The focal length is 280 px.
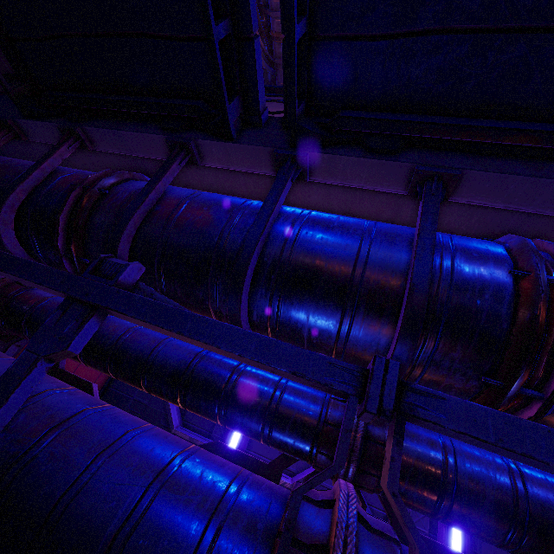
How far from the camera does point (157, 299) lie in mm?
2775

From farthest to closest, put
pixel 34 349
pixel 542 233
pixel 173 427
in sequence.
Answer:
pixel 173 427
pixel 542 233
pixel 34 349

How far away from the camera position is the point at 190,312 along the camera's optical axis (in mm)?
2213

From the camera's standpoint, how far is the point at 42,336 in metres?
2.27

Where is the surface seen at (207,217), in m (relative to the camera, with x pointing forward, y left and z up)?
(3.11, 0.78, 0.67)

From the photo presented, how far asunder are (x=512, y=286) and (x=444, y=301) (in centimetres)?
53

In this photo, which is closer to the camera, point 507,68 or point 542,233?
point 507,68

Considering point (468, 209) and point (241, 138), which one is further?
point (241, 138)

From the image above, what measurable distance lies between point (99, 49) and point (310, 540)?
5432 millimetres

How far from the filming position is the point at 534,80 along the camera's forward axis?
2318 millimetres

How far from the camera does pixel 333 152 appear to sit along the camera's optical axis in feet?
9.83

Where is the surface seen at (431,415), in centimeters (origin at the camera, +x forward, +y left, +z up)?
(164, -92, -82)

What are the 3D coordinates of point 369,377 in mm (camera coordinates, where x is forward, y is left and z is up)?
(1762, -586, -641)

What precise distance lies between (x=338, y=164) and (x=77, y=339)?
3.00m

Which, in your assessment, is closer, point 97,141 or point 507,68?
point 507,68

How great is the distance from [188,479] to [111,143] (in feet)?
14.5

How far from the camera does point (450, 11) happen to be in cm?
221

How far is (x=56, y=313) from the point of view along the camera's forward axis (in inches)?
93.7

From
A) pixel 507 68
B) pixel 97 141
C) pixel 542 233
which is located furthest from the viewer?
pixel 97 141

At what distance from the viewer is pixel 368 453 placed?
7.80 feet

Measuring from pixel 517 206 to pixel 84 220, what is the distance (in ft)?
15.8

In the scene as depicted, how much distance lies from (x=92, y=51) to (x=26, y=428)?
4.35 m

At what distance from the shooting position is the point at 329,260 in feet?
8.64
